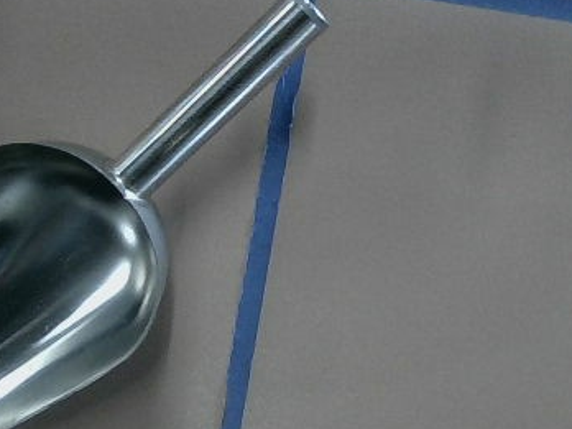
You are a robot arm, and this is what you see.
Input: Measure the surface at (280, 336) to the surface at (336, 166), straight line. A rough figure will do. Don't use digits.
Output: eight centimetres
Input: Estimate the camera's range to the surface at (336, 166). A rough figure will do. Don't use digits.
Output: thirty-three centimetres
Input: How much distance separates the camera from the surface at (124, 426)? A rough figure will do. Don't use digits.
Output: thirty-five centimetres
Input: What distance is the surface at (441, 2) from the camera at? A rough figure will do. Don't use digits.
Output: thirty-three centimetres
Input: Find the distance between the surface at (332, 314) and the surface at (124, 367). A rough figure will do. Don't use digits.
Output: ten centimetres
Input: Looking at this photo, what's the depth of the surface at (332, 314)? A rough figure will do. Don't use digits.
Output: thirty-four centimetres
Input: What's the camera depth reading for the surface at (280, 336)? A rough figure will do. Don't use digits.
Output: thirty-four centimetres
